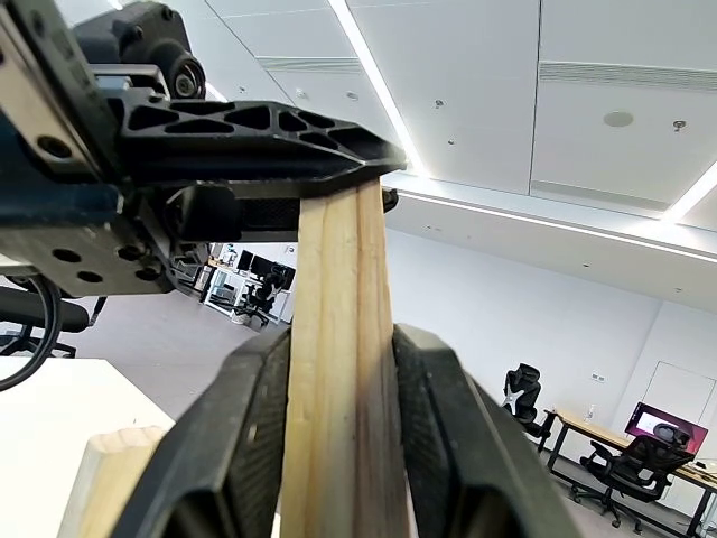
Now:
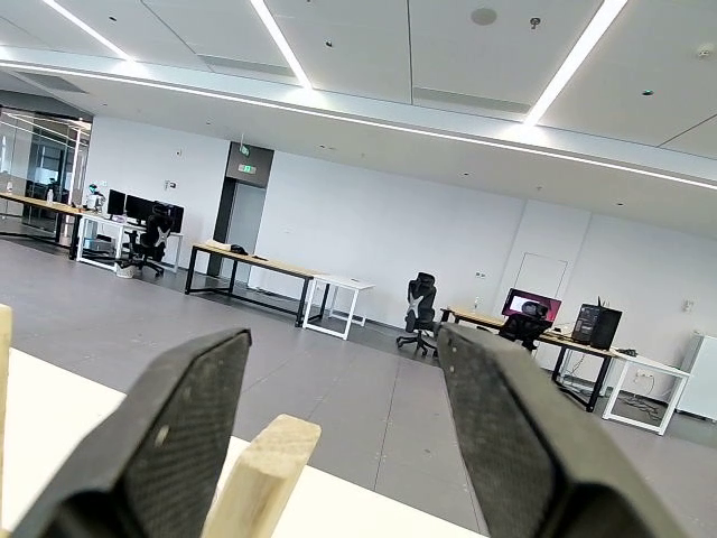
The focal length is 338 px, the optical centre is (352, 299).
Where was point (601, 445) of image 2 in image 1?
on the gripper
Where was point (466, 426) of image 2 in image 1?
on the gripper
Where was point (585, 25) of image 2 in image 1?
out of view
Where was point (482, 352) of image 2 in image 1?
on the gripper
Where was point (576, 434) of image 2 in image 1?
on the gripper
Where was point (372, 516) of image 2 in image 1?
out of view
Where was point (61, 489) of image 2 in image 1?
on the gripper
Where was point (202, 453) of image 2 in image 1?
on the gripper
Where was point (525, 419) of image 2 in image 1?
on the gripper
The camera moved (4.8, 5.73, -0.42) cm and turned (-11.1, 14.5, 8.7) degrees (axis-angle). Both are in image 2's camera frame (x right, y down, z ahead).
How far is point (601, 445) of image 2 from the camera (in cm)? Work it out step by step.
Same point in image 1: it moves with the camera, so can't triangulate
Estimated depth ≈ 5.4 cm
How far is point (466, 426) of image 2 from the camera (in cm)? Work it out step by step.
Same point in image 1: it moves with the camera, so can't triangulate
Estimated depth ≈ 8.2 cm
